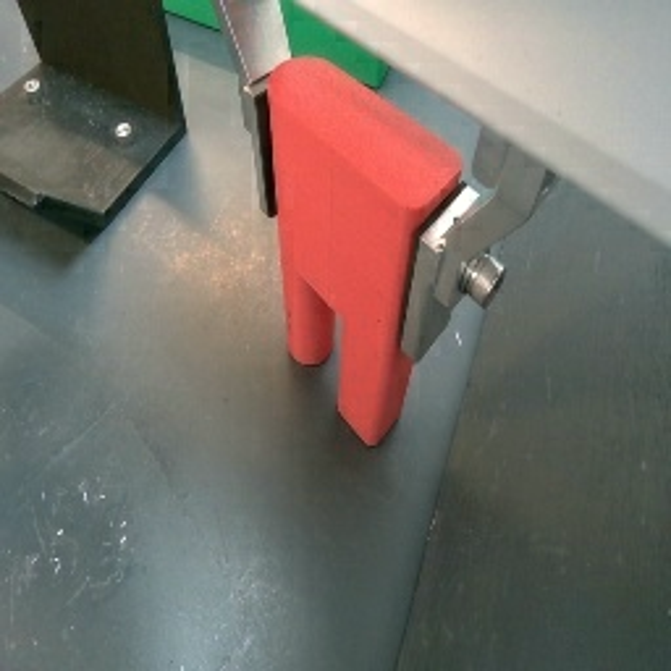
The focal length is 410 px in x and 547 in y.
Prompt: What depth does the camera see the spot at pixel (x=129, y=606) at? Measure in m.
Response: roughly 0.150 meters

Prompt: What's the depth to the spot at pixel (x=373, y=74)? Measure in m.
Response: roughly 0.296 meters

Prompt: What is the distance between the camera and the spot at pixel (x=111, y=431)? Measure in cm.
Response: roughly 17.9 centimeters

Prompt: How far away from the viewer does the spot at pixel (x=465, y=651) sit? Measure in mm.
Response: roughly 124 millimeters

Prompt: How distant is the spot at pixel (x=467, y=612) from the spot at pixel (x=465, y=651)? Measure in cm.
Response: roughly 0.9 centimeters

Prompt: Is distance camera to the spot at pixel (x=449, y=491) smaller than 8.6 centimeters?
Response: no

